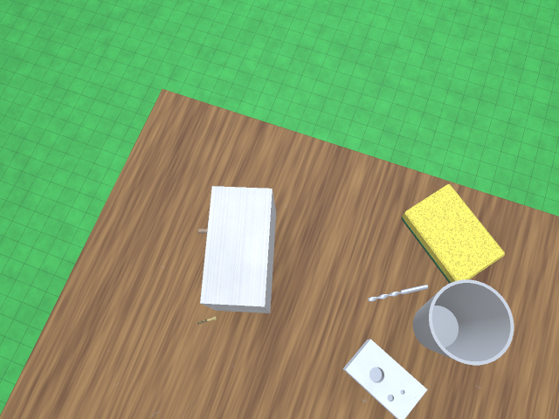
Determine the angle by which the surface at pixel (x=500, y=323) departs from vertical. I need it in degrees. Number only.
6
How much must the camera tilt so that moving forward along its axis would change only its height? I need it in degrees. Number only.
17
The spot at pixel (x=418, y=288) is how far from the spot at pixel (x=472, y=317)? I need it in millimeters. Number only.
68
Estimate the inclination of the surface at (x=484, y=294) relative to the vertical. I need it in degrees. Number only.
6
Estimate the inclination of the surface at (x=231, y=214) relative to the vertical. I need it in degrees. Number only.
90
